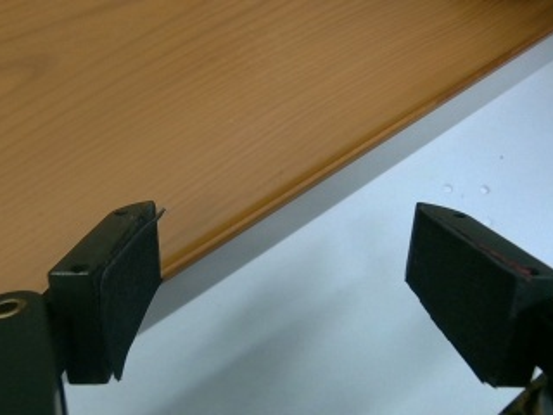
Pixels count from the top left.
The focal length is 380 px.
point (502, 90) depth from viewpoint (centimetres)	18.1
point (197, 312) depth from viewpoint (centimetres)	13.1
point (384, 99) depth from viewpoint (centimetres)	17.2
